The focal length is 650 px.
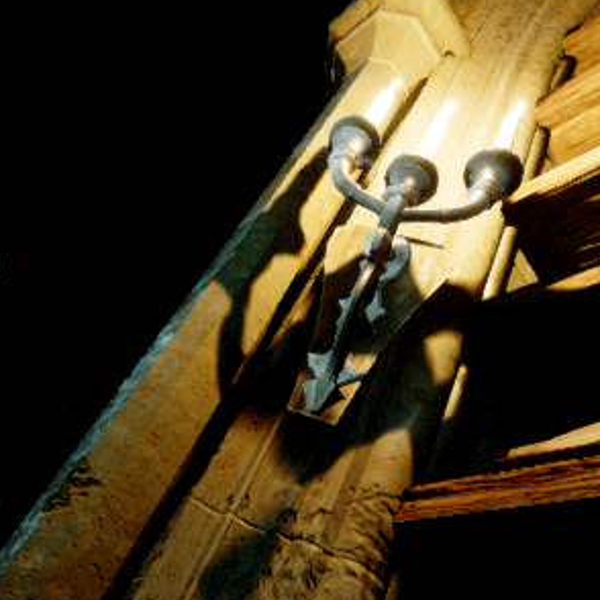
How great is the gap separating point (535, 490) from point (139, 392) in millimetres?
767

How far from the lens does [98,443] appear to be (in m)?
1.21

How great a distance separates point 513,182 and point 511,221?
14.8 inches

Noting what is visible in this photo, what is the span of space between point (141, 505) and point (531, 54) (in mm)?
2271

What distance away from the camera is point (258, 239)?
5.61 ft

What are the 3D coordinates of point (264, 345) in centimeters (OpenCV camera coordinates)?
(-9, 12, 162)

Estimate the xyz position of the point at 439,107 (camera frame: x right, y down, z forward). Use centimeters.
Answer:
(44, -59, 231)

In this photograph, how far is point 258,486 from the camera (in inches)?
47.6

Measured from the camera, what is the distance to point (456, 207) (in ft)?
4.93

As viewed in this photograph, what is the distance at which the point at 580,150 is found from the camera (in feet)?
7.93

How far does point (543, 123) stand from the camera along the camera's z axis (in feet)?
7.91

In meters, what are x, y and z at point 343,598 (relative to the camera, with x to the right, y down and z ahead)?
(0.07, 0.51, 1.05)

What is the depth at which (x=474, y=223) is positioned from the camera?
1882 mm

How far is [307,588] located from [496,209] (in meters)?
1.28

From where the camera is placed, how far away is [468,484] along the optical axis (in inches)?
45.0

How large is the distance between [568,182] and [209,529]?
1327 millimetres

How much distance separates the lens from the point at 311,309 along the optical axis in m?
1.56
